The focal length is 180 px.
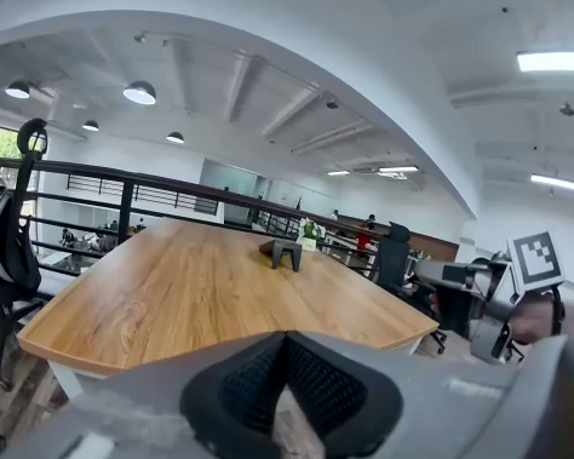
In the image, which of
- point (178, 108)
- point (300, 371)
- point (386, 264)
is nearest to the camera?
point (300, 371)

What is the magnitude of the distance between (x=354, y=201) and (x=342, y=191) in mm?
503

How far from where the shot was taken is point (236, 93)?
3.373 m

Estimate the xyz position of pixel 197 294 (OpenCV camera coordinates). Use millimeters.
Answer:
(-190, 140, 352)

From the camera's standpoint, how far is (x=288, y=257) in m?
0.857

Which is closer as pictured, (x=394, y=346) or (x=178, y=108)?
(x=394, y=346)

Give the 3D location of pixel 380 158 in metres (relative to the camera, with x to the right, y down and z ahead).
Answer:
(2.438, -1.862, 4.343)

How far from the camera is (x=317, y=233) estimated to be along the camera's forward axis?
109.1 centimetres

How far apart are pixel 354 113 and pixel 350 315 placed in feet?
12.452

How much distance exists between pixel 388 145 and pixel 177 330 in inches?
187.64

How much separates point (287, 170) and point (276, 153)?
630mm

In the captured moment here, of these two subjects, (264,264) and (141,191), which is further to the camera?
(141,191)

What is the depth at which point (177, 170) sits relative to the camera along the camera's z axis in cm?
456.1

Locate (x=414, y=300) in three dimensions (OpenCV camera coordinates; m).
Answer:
(1.283, 0.700, 1.557)

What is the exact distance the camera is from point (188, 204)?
498.1cm

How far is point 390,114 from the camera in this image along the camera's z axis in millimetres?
1565

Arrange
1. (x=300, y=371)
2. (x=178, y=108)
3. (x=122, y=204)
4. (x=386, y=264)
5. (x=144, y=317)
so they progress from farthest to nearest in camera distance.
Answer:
(x=178, y=108), (x=386, y=264), (x=122, y=204), (x=144, y=317), (x=300, y=371)

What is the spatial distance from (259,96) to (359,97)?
2.879 metres

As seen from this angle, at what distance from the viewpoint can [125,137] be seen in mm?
3646

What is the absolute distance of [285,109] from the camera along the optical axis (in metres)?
3.767

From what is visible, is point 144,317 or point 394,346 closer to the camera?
point 144,317

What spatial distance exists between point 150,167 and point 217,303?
556.7 centimetres

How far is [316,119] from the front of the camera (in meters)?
3.747
